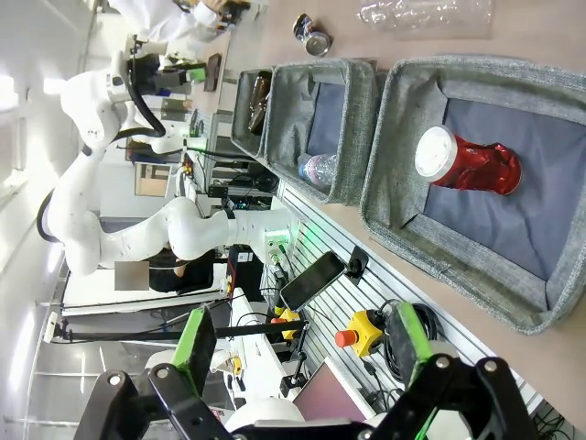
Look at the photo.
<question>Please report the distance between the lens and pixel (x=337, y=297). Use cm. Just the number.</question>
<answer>86.5</answer>
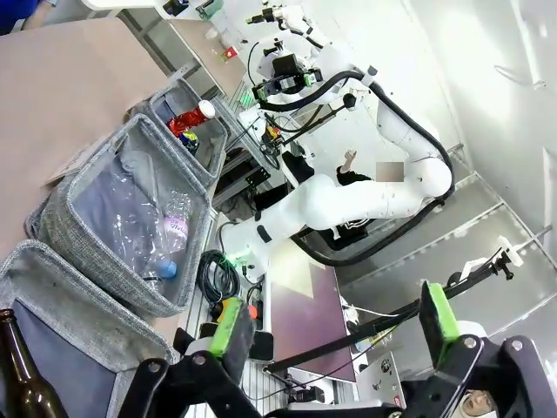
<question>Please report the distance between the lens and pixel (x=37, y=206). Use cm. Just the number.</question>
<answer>33.1</answer>
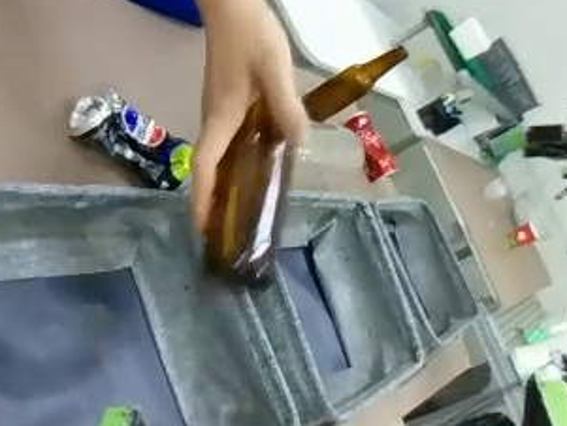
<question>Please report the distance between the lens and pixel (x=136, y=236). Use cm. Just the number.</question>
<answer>57.0</answer>
